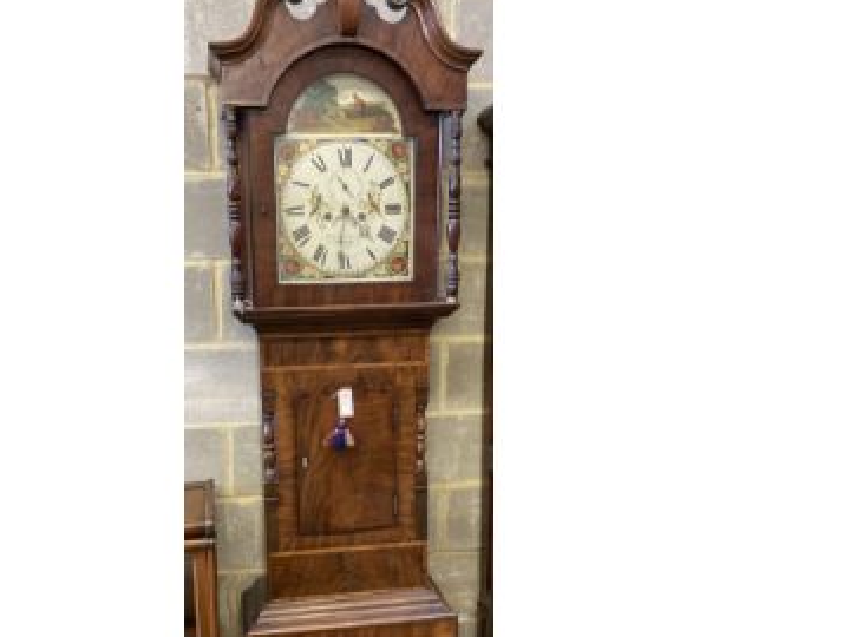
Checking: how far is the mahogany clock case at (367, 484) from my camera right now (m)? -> 3.22 metres
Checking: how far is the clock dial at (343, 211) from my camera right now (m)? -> 3.05 metres
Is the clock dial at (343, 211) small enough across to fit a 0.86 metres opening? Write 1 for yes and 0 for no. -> 1
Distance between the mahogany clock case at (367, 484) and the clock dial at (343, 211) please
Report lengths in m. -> 0.74 metres
